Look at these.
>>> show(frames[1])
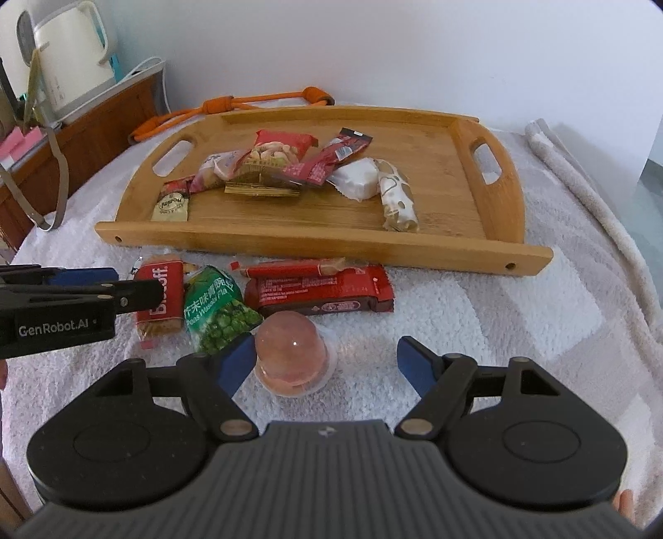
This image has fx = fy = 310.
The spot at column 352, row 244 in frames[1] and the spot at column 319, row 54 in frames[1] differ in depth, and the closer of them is the spot at column 352, row 244 in frames[1].
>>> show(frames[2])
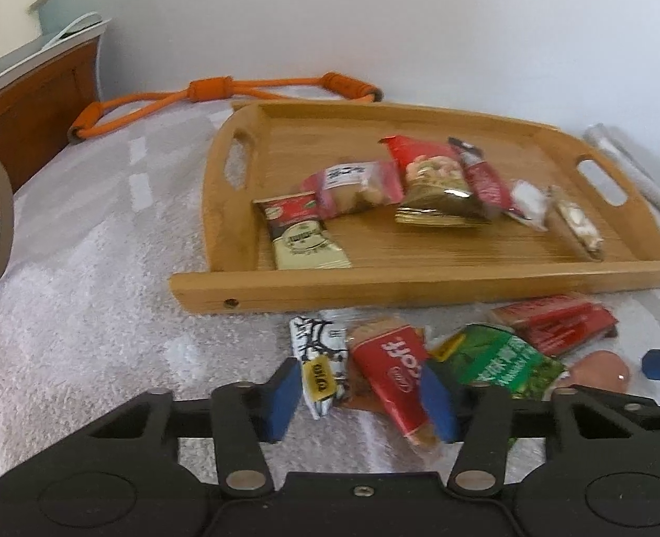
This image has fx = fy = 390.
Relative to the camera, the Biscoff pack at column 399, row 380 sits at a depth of 16.4 cm.
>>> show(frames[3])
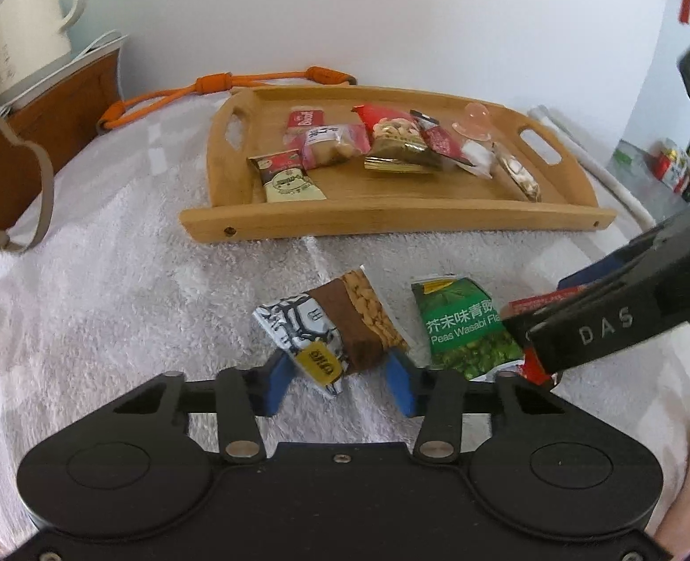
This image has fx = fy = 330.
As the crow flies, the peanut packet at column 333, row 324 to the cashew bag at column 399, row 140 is 16.4 cm.
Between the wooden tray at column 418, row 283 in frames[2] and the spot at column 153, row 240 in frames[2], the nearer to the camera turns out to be the wooden tray at column 418, row 283 in frames[2].
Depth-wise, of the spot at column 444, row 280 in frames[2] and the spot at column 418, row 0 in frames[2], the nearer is the spot at column 444, row 280 in frames[2].
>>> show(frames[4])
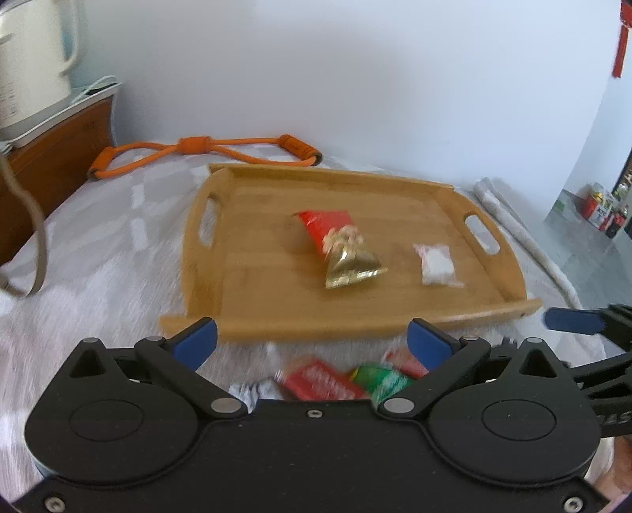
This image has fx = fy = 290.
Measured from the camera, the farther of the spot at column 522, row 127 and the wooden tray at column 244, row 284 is the spot at column 522, row 127.
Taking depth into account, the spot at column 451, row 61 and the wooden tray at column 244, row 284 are 50.4 cm apart.
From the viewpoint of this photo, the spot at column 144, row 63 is 44.5 cm away.
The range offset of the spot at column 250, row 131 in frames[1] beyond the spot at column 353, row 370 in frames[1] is 20.4 cm.
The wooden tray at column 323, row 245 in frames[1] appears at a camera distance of 20.2 cm.
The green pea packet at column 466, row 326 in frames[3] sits 16.1 cm from the camera.
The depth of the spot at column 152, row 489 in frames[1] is 3.6 cm.
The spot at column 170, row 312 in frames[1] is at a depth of 18.2 cm.
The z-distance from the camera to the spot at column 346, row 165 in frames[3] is 26.3 cm.
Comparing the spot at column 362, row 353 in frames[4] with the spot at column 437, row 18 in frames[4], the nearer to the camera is the spot at column 362, row 353 in frames[4].
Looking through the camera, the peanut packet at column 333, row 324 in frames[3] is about 15.5 cm away.
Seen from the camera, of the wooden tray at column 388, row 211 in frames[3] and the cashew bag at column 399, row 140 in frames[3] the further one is the cashew bag.
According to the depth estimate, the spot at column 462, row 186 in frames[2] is 24.6 cm from the camera.
